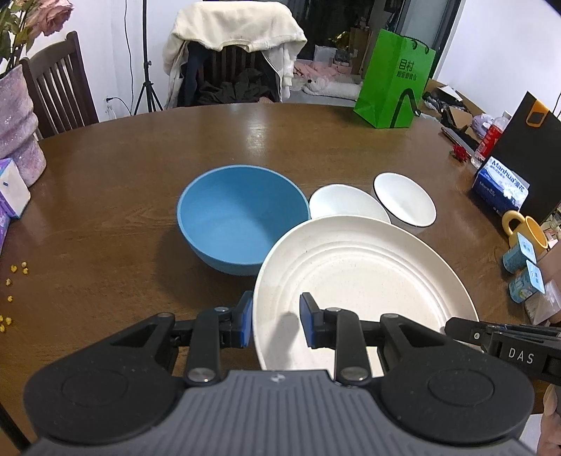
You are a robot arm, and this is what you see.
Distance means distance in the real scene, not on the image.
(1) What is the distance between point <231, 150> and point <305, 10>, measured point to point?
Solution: 369.0 centimeters
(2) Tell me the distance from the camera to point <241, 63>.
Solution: 114.2 centimeters
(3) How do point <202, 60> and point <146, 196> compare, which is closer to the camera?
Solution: Point <146, 196>
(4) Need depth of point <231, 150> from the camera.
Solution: 48.3 centimeters
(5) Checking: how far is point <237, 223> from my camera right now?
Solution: 36.0 centimeters
